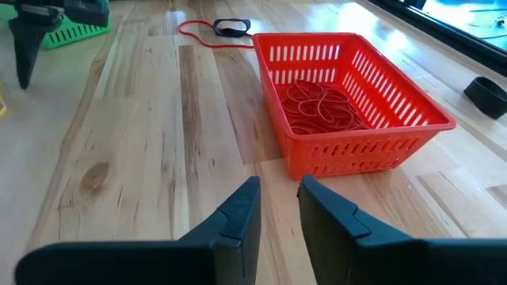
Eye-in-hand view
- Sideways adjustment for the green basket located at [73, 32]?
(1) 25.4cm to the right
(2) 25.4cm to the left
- 2
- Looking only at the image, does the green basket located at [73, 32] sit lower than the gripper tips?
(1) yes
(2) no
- 2
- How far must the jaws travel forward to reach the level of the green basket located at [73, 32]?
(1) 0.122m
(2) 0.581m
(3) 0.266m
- 3
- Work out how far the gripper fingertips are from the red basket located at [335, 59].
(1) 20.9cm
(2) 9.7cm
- 1
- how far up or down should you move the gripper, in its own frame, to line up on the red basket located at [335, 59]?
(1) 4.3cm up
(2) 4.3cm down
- 1
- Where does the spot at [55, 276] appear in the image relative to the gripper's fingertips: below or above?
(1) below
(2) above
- 1
